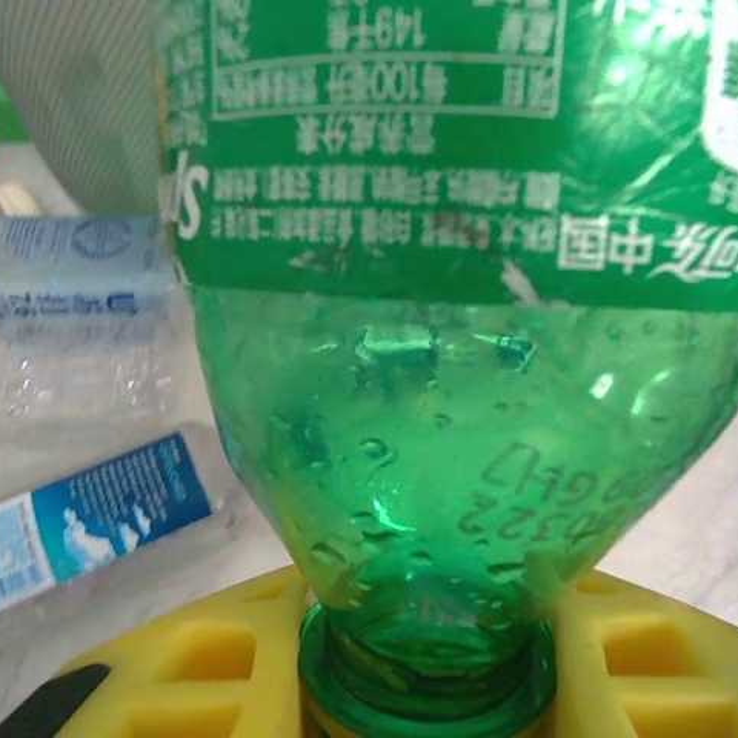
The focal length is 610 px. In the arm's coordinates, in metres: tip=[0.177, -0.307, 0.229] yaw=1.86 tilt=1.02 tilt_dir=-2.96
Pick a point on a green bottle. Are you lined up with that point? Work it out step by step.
Green bottle: at (485, 234)
Where the gripper would land if lowered straight down: (425, 599)
Offset right in the picture ≈ -0.006 m, after correcting for the viewing angle (in raw pixels, the point is right of the landing spot)
Offset up in the picture ≈ 0.018 m
Picture right, in the arm's axes = (cos(yaw), sin(yaw)) = (cos(1.86), sin(1.86)) = (-0.285, 0.958)
Picture up, in the arm's axes = (-sin(yaw), cos(yaw)) = (-0.958, -0.285)
Move = offset right × picture right + offset up × picture up = -0.006 × (-0.285, 0.958) + 0.018 × (-0.958, -0.285) = (-0.016, -0.011) m
New position = tip + move = (0.177, -0.307) + (-0.016, -0.011) = (0.161, -0.318) m
Distance to move = √((-0.016)² + (-0.011)²) = 0.019 m
Lined up (within 0.02 m)? 0.019 < 0.02, so yes
